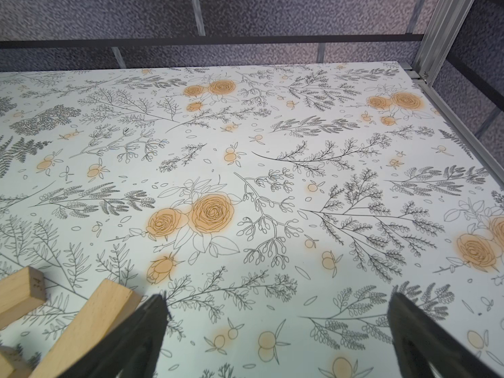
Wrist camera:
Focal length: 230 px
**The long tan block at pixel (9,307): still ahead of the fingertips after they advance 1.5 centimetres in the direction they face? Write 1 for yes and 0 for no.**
1

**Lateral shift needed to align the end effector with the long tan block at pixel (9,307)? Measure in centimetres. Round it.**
left by 17

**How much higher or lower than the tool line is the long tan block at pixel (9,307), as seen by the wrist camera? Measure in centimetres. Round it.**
down by 5

